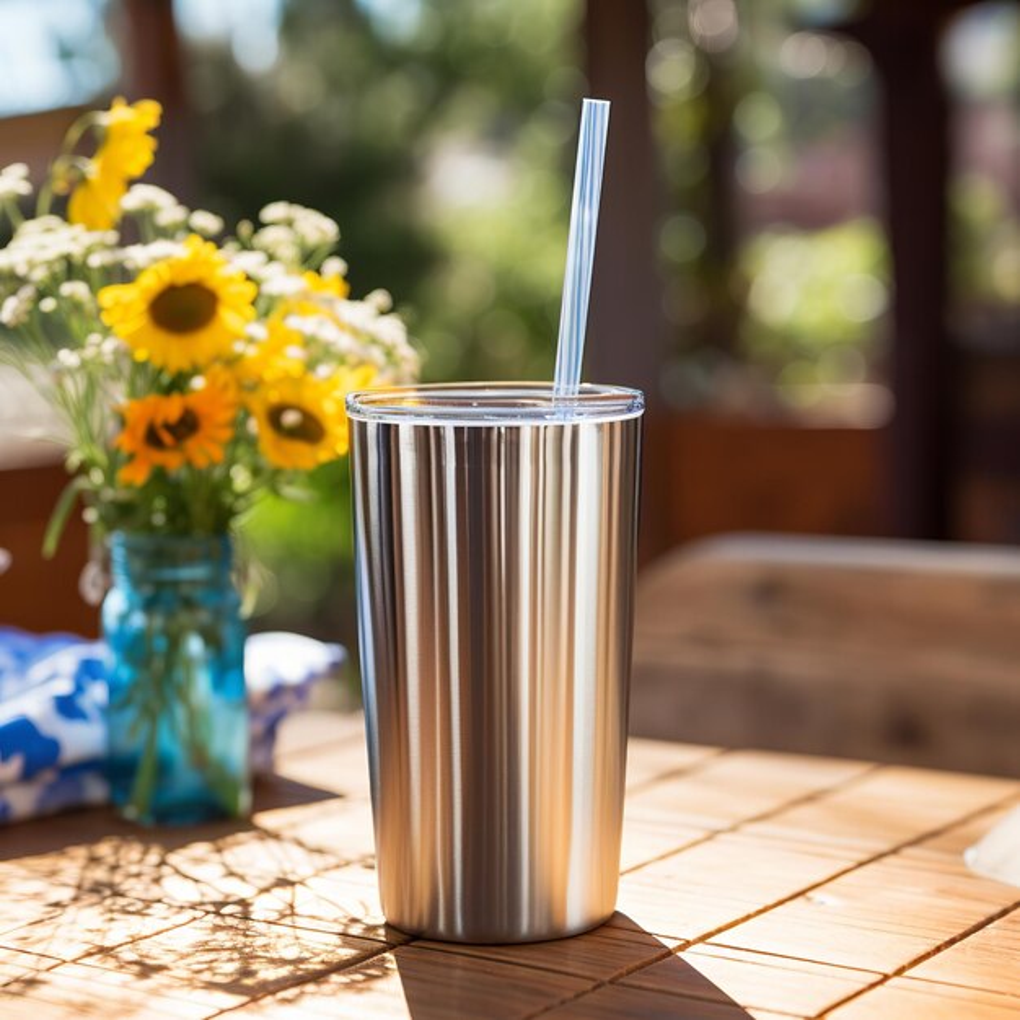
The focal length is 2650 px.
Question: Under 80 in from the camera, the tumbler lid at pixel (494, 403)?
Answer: yes

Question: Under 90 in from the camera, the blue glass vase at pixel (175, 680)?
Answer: yes

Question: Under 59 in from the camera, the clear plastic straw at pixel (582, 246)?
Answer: yes

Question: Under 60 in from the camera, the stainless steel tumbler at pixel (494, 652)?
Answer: yes

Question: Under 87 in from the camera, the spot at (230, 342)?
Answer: yes

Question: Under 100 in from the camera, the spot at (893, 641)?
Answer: yes

